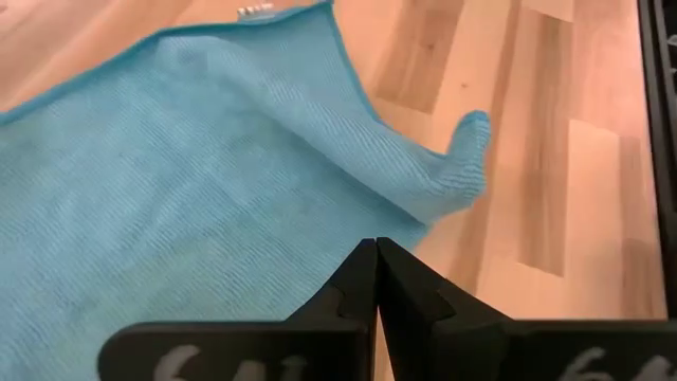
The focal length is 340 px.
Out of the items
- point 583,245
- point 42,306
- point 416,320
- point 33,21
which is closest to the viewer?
point 416,320

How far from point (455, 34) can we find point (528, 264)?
0.551ft

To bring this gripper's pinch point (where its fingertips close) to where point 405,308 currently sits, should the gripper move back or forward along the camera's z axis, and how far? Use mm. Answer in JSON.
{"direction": "back", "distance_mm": 38}

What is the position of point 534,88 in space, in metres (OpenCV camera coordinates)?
(0.132, -0.072, 0.232)

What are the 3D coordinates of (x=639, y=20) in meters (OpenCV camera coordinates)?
(0.246, -0.143, 0.281)

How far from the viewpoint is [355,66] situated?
0.728ft

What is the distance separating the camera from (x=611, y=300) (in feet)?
0.566

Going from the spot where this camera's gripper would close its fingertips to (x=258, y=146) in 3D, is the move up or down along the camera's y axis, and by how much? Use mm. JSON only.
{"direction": "up", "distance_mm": 45}

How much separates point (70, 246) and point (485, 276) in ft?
0.642

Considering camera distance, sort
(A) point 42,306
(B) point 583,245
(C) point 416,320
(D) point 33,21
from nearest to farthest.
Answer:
(C) point 416,320 < (A) point 42,306 < (B) point 583,245 < (D) point 33,21

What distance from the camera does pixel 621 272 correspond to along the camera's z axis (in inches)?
7.08

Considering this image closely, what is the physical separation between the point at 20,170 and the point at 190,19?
13.2 centimetres

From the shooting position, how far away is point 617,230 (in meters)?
0.190

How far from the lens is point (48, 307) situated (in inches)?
5.58

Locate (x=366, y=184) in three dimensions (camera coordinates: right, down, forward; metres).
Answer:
(0.012, -0.004, 0.169)

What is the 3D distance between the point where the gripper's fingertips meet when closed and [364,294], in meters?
0.042

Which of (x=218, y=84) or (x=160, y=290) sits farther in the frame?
(x=218, y=84)

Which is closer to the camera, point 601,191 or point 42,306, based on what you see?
point 42,306

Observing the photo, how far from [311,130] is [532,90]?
16.1 centimetres

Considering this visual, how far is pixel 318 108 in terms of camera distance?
173 mm

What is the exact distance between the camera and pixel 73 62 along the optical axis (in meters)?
0.199

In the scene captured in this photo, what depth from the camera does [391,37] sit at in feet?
0.779

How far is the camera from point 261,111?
0.193 m

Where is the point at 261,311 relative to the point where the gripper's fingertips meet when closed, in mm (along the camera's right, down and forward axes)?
(-45, 33, 41)

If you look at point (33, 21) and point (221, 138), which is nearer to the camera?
point (221, 138)

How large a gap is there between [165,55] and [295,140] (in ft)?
0.322

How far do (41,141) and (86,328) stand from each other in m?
0.102
